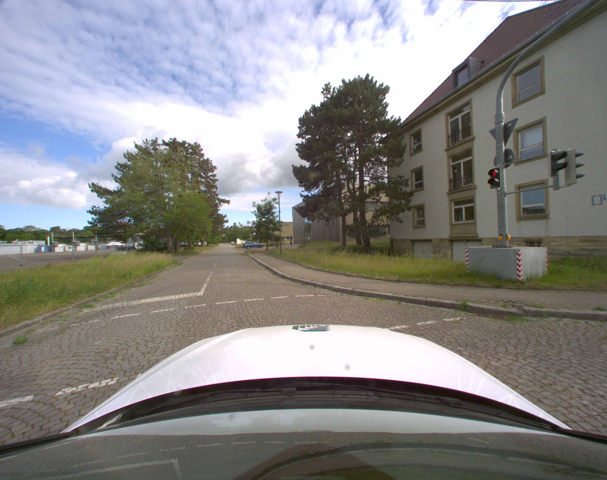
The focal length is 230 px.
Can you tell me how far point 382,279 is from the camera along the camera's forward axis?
26.3 ft

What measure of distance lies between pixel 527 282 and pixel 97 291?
41.7 feet

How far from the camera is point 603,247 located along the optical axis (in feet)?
36.0

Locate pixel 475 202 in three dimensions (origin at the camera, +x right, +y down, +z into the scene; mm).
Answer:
(12232, -2584, 16511)

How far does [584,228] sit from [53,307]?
69.8 ft

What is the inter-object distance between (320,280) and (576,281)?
691 centimetres

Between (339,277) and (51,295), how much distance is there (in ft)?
27.4

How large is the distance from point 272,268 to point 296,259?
240 cm

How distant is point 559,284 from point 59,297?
1305cm

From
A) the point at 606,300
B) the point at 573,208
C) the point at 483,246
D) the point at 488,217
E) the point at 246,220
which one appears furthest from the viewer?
the point at 246,220

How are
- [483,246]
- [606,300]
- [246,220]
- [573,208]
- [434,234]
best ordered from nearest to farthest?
1. [606,300]
2. [483,246]
3. [573,208]
4. [434,234]
5. [246,220]

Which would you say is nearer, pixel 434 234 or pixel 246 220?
pixel 434 234

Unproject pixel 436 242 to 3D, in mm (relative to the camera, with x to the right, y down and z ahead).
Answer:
(11238, 373, 19773)

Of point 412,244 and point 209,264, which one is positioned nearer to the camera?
point 209,264

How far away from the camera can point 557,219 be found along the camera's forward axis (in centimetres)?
1254

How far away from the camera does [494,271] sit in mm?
6663

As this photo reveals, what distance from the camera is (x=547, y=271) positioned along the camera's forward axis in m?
6.56

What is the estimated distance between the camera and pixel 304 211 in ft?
74.1

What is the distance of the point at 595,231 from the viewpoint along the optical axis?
11256mm

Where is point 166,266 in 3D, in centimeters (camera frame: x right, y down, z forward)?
(-975, 187, 1571)

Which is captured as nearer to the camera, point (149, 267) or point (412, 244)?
point (149, 267)

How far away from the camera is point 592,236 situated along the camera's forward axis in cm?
1133

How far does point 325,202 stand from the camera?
19.8 meters
